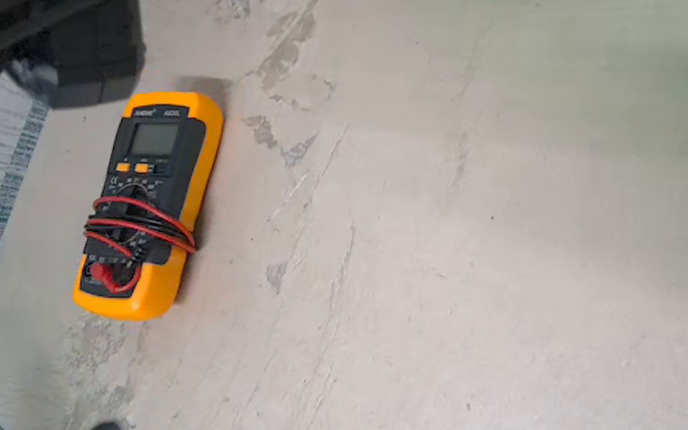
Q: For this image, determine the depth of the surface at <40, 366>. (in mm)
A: 538 mm
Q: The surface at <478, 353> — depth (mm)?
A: 286 mm
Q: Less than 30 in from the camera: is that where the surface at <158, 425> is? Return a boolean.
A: true
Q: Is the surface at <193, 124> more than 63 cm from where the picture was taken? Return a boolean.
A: false
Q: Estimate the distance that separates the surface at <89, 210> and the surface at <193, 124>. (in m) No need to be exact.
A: 0.17 m
